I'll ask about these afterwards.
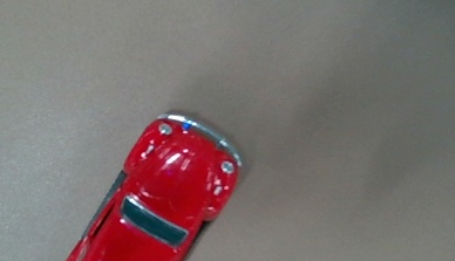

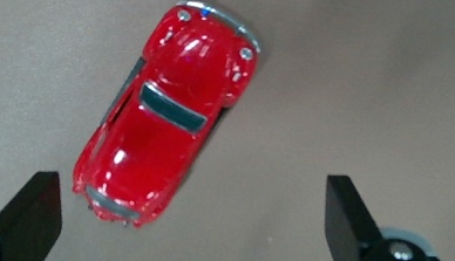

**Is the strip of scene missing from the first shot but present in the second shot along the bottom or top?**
Bottom.

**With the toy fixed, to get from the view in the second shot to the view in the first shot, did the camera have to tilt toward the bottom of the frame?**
No.

